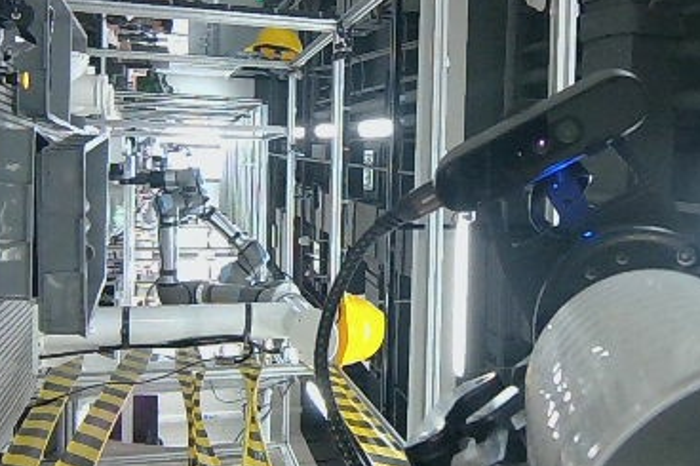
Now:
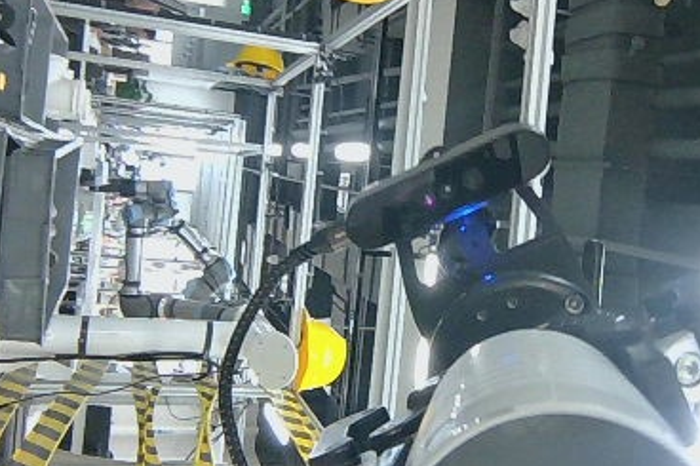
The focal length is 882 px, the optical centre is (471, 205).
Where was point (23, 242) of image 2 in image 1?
[60, 237]
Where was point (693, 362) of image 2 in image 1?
moved
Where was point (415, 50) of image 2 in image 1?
[435, 17]
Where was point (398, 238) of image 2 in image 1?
moved
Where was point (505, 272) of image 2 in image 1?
moved
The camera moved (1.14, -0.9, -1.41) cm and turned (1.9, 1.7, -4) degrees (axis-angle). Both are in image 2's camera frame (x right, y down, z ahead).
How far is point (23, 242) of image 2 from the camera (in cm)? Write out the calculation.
In image 1: (60, 237)
Lens distortion: small
Corrected for the turn = (60, 237) rotated by (-1.9, -1.7, 4) degrees = (25, 237)
Shift in y = 237 - 242 = -5 px, too small to triangulate
Estimated depth ≈ 173.6 cm
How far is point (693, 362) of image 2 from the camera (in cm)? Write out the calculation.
In image 1: it moved, so can't triangulate
Estimated depth ≈ 25.5 cm
